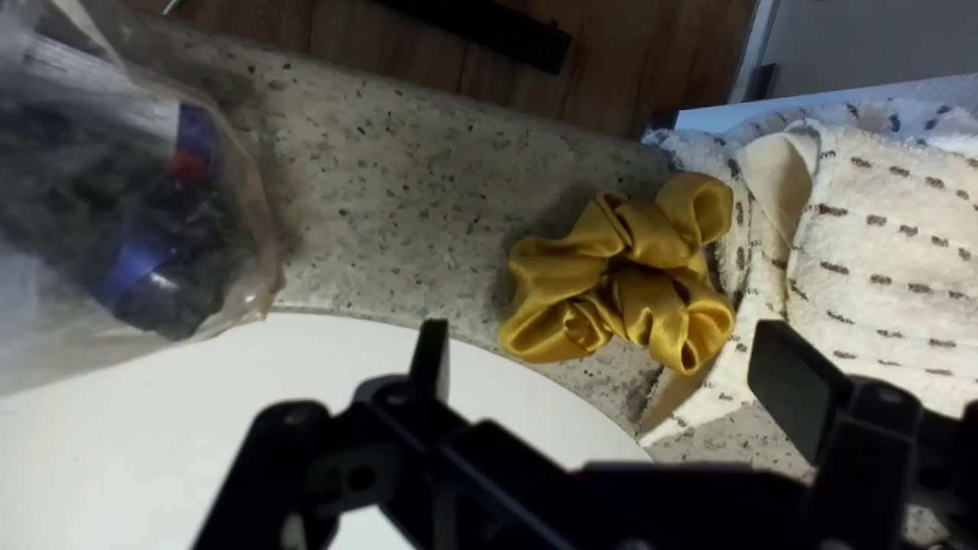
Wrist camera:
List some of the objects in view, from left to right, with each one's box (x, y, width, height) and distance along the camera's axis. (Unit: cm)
clear plastic bag: [0, 0, 282, 393]; 16.4 cm
white round sink: [0, 313, 649, 237]; 24.3 cm
gold satin scrunchie: [500, 173, 234, 202]; 22.7 cm
white patterned towel: [642, 100, 336, 344]; 21.2 cm

